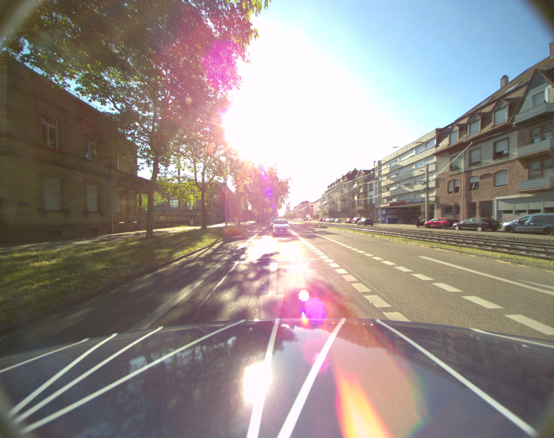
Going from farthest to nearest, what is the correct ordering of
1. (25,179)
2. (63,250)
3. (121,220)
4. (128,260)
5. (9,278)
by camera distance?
(121,220) → (25,179) → (63,250) → (128,260) → (9,278)

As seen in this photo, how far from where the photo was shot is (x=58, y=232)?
1250 centimetres

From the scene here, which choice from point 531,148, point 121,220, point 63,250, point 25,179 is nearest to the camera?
point 63,250

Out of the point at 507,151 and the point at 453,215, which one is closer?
the point at 507,151

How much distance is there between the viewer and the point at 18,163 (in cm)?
1045

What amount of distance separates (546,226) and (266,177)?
49.1 metres

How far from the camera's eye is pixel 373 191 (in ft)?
172

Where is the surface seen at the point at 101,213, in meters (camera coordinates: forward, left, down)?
(15.29, 13.88, -0.58)

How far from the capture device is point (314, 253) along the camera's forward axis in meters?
9.08

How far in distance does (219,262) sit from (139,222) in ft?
55.6

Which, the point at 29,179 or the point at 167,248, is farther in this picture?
the point at 29,179

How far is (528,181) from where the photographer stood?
19793 millimetres

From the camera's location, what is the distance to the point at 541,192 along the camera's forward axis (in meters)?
19.4

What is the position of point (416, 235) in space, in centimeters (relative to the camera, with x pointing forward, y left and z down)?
(1730, -1230, 125)

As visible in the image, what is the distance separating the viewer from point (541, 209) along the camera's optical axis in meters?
19.4

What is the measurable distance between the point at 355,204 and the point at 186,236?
60.1 metres

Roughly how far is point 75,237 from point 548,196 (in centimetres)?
4074

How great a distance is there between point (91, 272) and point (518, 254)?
16314 mm

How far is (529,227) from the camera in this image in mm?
16645

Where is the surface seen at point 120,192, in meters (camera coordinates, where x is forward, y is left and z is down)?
(19.66, 15.96, -2.93)

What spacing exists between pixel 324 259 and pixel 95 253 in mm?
9729

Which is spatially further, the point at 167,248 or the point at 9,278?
the point at 167,248

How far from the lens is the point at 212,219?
1779 inches
